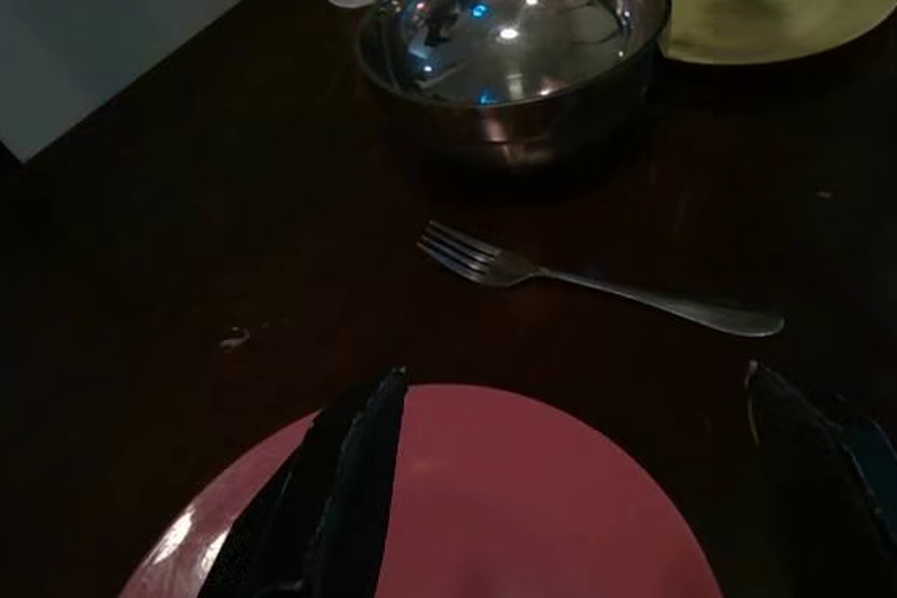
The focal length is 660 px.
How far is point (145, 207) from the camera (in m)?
0.397
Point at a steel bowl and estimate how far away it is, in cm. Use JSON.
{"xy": [504, 58], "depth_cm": 39.4}
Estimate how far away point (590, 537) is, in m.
0.221
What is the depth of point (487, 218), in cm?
34.6
